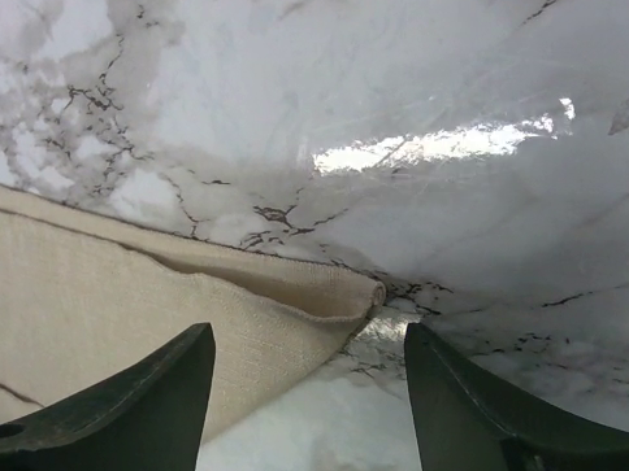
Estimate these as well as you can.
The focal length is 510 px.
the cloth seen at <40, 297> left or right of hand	left
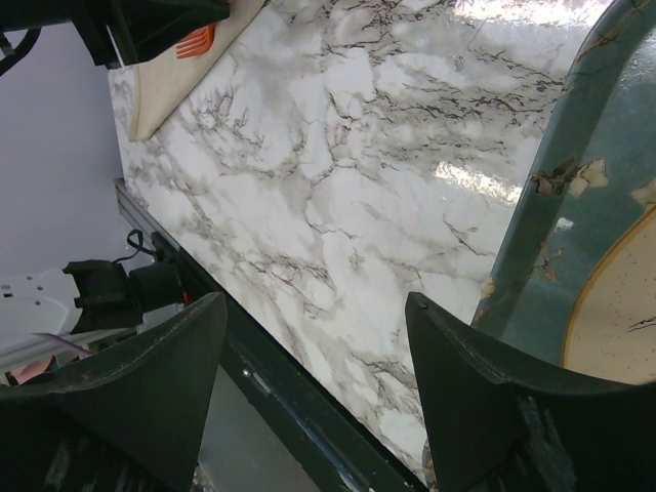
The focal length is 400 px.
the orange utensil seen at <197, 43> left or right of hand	left
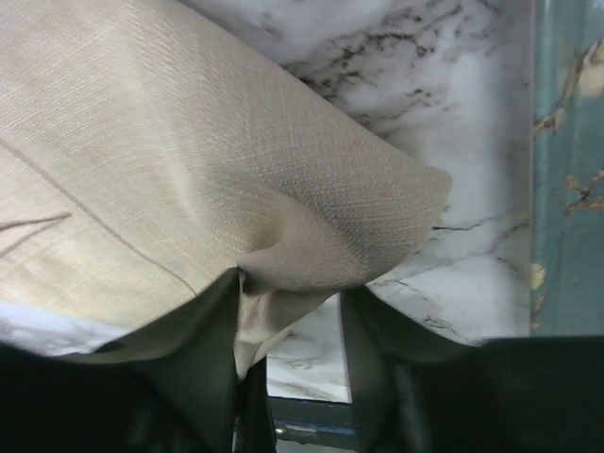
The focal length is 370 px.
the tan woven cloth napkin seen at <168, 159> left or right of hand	left
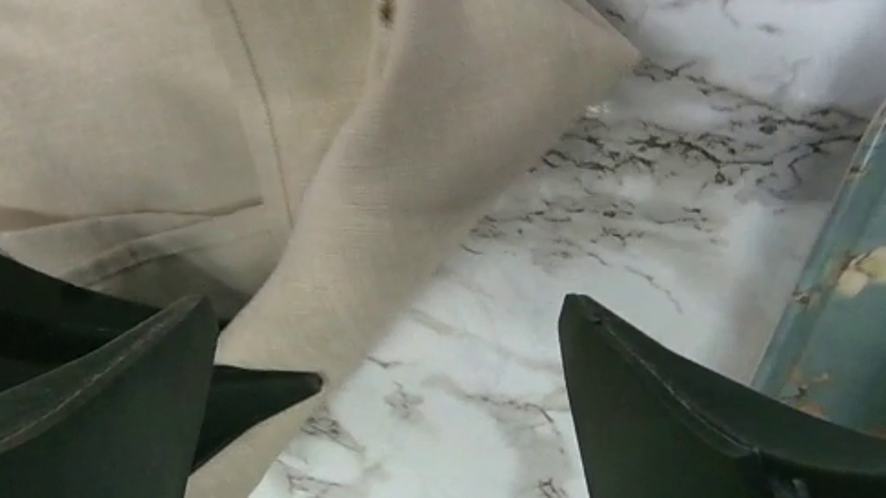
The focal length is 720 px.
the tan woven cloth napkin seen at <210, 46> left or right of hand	left
